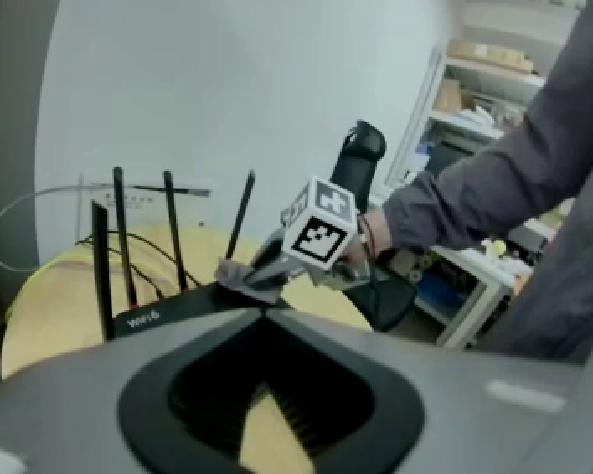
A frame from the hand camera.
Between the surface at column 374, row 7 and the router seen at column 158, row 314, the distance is 105.7cm.
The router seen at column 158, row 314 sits 28.7cm from the camera.
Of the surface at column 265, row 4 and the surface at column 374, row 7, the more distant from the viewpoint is the surface at column 374, row 7.
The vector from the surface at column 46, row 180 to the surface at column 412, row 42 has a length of 193.0cm.
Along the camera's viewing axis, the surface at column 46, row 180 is 33.3cm out.
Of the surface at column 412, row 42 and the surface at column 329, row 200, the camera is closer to the surface at column 329, row 200.
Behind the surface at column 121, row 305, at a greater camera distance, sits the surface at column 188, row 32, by 5.2cm.
